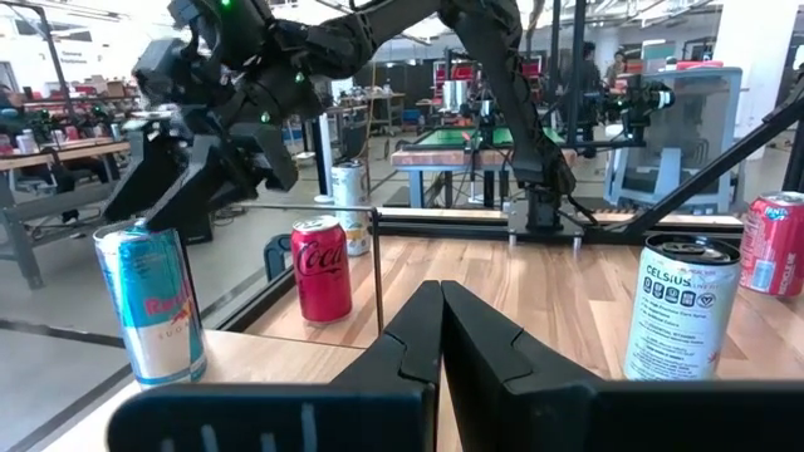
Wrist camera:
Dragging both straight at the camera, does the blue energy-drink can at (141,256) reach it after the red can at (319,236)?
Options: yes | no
no

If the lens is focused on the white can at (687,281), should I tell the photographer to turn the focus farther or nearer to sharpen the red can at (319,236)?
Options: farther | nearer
farther

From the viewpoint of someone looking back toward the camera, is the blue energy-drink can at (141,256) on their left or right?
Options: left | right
right

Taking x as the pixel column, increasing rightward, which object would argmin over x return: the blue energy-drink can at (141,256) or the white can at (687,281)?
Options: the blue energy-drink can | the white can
the blue energy-drink can

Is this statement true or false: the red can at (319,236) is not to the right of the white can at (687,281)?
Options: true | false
true

